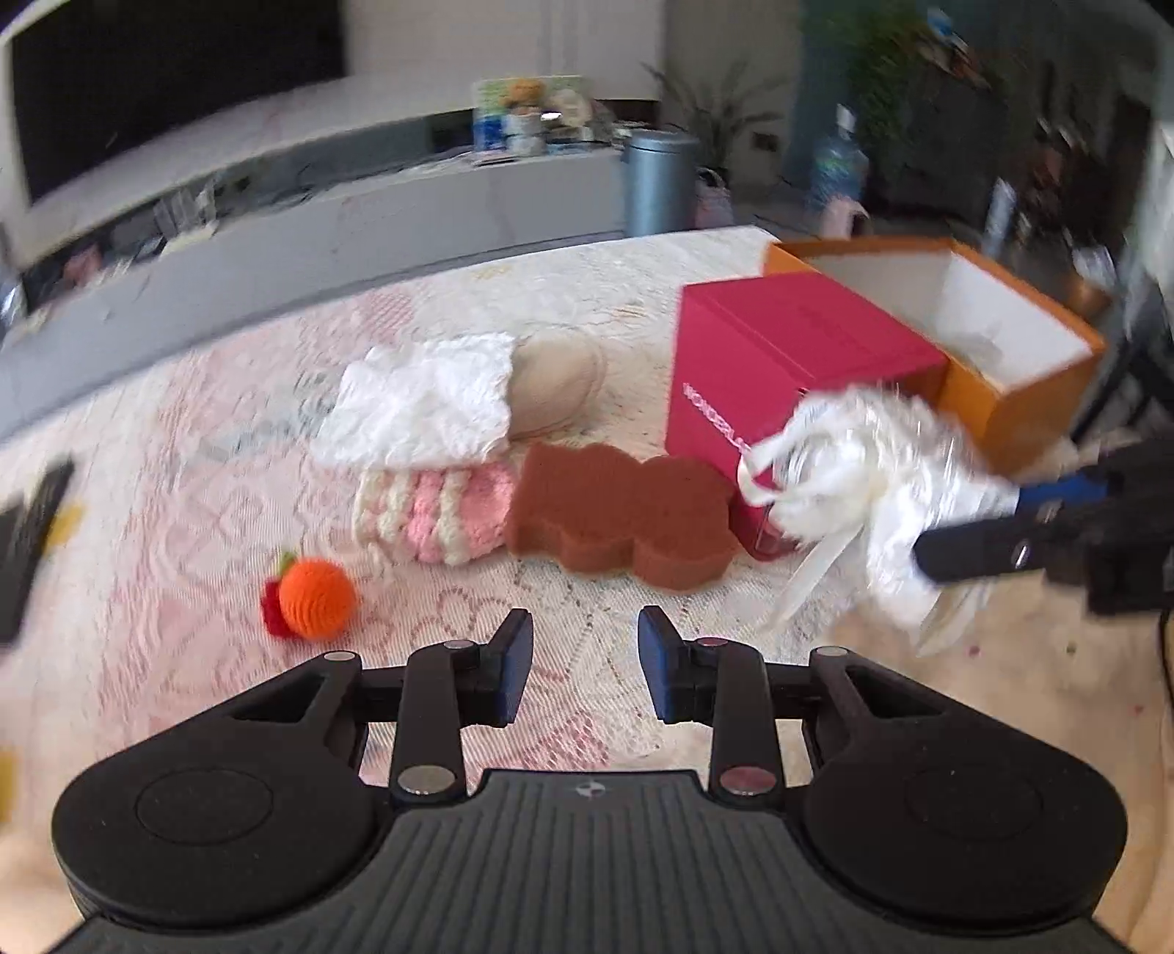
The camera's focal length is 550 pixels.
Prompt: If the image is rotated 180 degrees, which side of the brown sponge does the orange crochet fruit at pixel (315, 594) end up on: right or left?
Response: Right

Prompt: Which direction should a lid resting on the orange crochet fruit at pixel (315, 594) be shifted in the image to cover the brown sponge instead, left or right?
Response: Right

